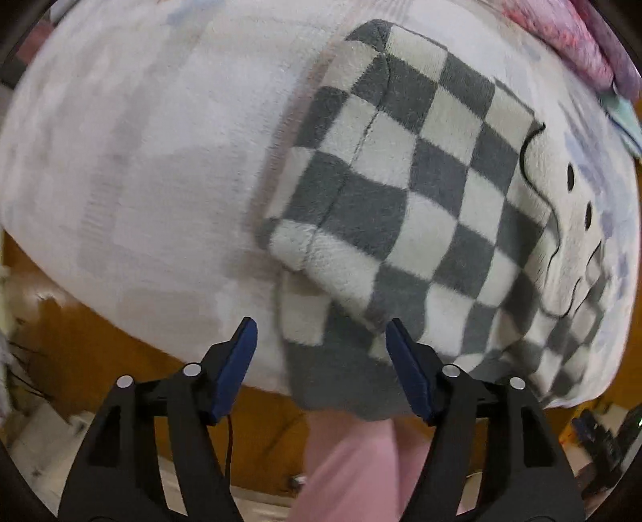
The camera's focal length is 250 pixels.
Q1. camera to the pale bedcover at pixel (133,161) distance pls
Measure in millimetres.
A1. Estimated at 175 millimetres.

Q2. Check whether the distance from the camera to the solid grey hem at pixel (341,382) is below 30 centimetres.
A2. Yes

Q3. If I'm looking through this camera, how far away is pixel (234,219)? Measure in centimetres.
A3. Its depth is about 18.9 centimetres.

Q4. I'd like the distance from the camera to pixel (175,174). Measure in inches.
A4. Somewhere near 7.1 inches.

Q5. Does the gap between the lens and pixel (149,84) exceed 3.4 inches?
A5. Yes

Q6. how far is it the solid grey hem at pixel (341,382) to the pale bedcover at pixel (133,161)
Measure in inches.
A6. Around 11.4 inches, point to point.

